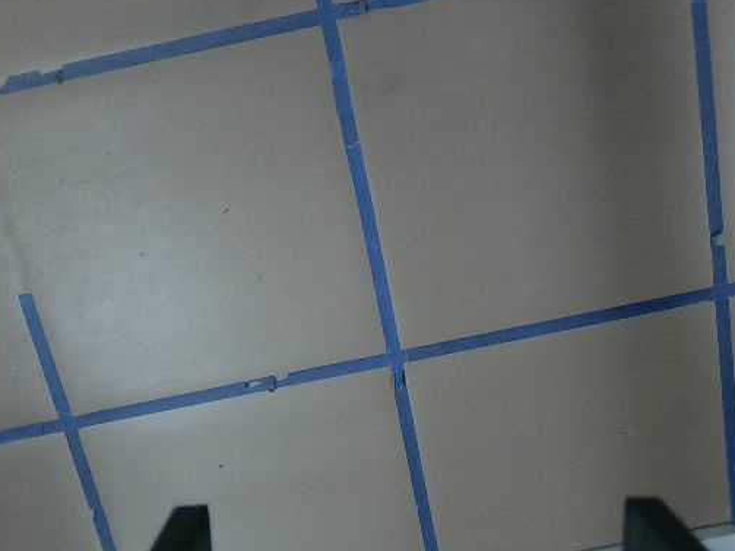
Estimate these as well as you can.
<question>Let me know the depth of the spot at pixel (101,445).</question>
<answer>It's roughly 50.8 cm from the lens.</answer>
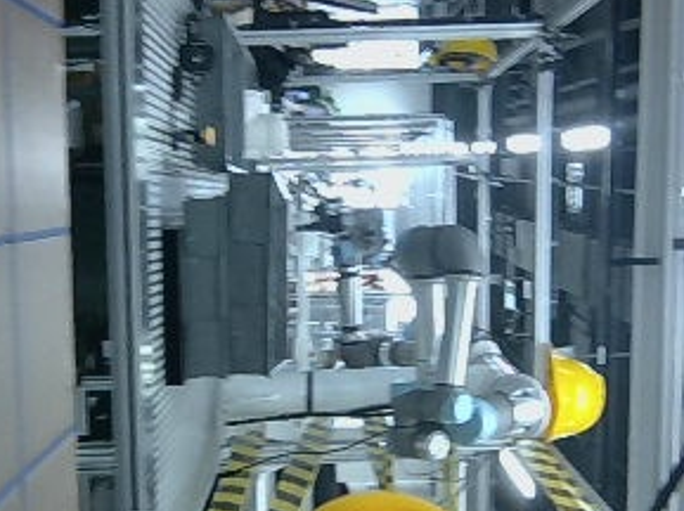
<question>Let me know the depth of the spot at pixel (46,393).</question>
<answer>It's roughly 121.2 cm from the lens.</answer>
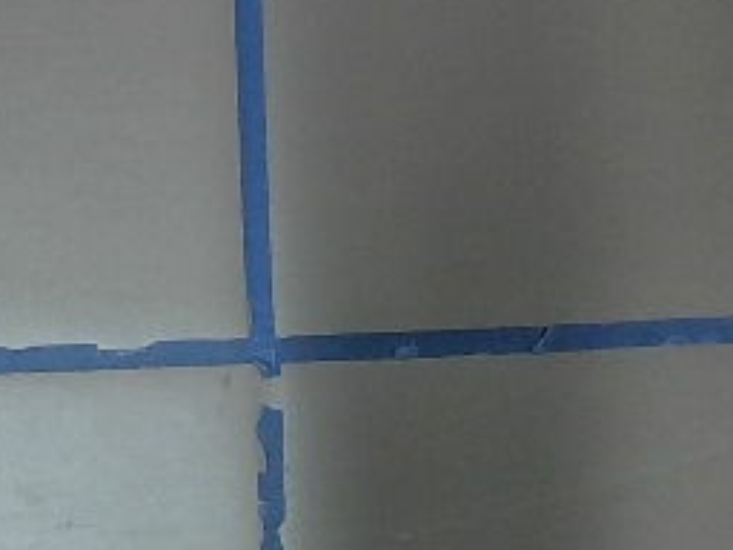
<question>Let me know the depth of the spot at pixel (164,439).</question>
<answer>It's roughly 49.8 cm from the lens.</answer>
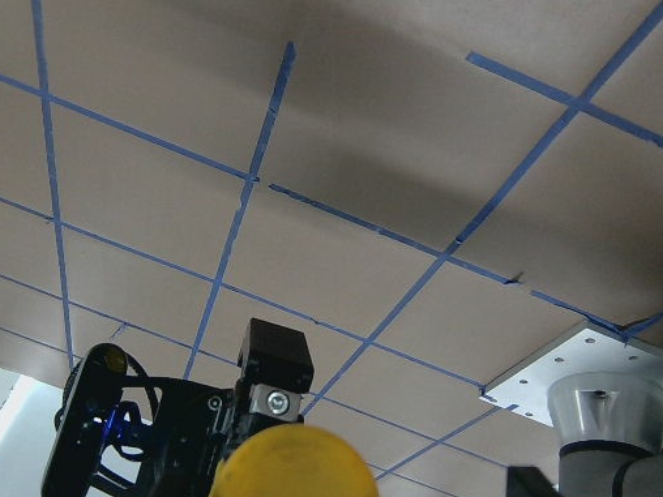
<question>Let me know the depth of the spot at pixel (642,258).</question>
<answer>It's roughly 64.5 cm from the lens.</answer>
